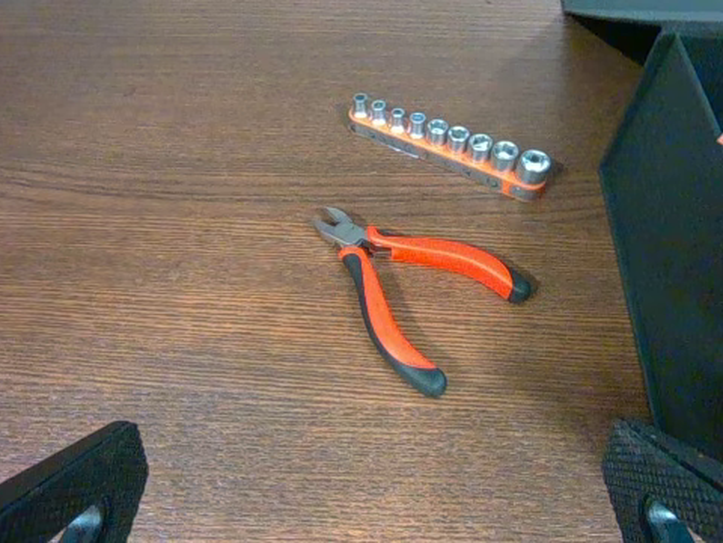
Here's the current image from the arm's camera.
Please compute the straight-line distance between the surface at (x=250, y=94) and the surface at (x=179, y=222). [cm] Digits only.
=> 10.9
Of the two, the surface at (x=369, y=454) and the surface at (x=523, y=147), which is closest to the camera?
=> surface at (x=369, y=454)
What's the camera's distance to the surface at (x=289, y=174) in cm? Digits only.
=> 27.9
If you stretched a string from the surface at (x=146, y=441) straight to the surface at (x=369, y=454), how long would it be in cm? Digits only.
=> 9.1
